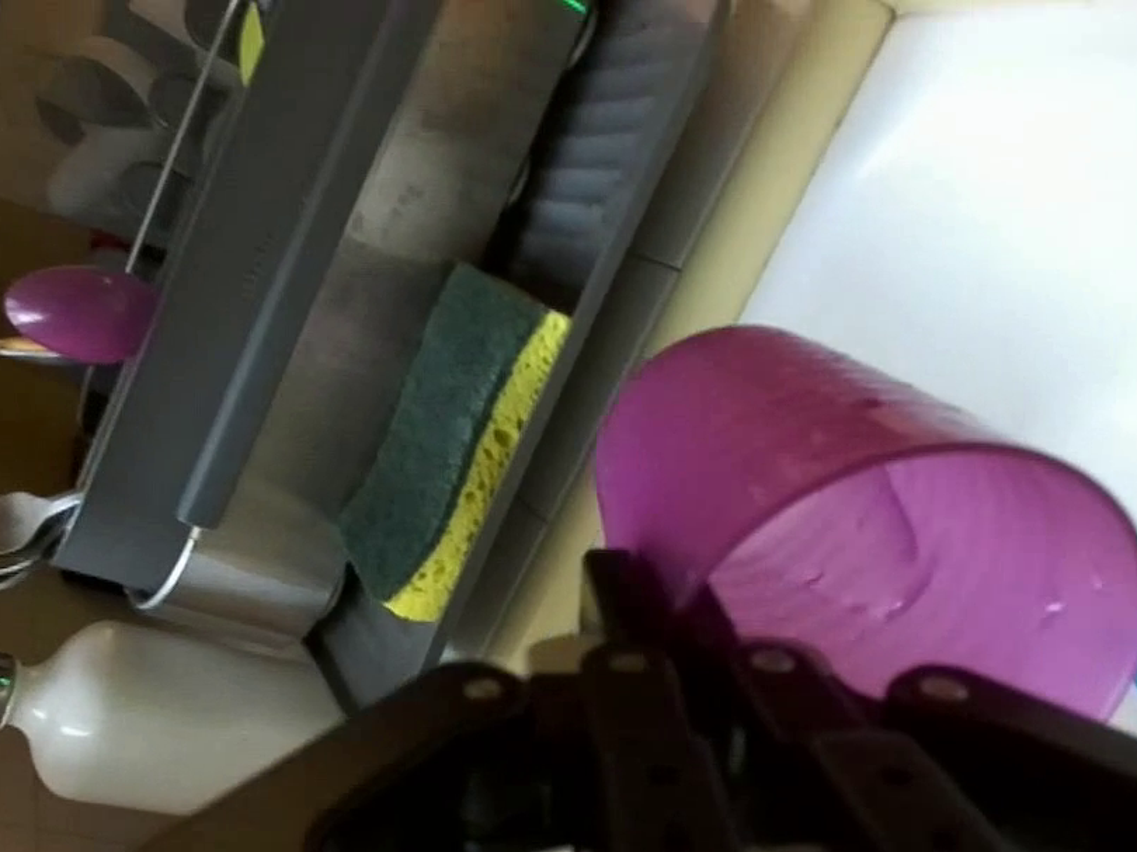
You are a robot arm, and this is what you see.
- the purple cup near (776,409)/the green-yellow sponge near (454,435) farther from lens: green-yellow sponge
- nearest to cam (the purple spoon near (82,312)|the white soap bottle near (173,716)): purple spoon
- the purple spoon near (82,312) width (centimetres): 4.7
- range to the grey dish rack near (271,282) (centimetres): 37.1
